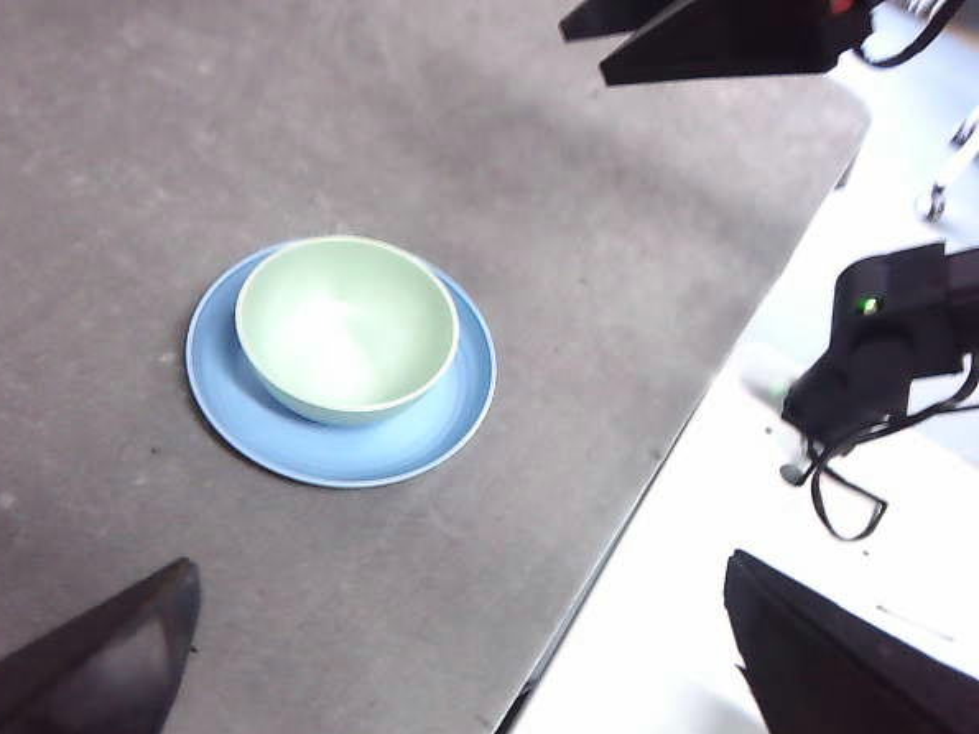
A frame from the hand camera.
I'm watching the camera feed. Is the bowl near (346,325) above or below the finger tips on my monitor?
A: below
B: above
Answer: B: above
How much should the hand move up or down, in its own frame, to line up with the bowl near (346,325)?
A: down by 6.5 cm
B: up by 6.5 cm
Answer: A: down by 6.5 cm
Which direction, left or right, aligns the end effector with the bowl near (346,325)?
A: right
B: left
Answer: B: left
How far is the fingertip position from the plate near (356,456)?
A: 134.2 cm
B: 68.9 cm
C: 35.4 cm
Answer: C: 35.4 cm
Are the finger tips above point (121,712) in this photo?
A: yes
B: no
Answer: A: yes
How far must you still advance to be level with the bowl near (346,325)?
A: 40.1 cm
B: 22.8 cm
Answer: A: 40.1 cm
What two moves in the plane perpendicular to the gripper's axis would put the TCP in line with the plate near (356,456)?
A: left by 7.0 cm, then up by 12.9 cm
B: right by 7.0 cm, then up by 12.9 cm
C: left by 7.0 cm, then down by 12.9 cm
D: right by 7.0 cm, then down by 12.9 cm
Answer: C: left by 7.0 cm, then down by 12.9 cm
